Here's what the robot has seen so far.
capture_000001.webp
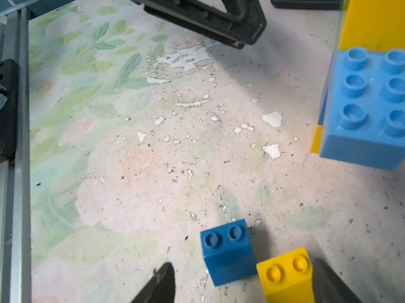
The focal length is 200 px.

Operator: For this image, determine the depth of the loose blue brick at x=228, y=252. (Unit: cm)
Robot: 12.9 centimetres
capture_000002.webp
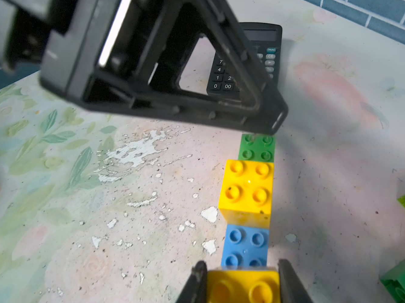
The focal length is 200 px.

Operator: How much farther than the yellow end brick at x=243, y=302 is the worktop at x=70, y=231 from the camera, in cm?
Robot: 21.8 centimetres
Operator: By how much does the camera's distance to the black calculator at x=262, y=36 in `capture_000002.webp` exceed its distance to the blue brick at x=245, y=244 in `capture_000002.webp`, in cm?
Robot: 24.6 centimetres
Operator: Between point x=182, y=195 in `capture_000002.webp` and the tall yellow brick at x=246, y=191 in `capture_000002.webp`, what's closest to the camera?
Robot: The tall yellow brick at x=246, y=191 in `capture_000002.webp`
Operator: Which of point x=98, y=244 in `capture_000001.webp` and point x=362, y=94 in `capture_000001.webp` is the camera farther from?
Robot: Point x=98, y=244 in `capture_000001.webp`
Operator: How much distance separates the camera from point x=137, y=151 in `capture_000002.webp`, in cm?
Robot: 33.8 centimetres
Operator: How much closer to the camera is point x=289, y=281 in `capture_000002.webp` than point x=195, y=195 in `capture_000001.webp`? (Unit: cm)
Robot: 11.3 centimetres
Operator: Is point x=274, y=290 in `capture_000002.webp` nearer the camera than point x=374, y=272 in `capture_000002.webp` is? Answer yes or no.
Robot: Yes
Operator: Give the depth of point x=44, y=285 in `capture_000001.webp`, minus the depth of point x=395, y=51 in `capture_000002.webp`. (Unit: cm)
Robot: -13.8 centimetres
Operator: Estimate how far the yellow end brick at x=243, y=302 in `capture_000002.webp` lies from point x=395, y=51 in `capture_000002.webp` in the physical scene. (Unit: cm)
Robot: 48.6 centimetres
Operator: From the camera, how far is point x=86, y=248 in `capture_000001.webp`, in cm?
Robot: 19.4 centimetres
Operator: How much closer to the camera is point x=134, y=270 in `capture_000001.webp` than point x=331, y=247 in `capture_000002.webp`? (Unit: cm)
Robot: 3.6 centimetres
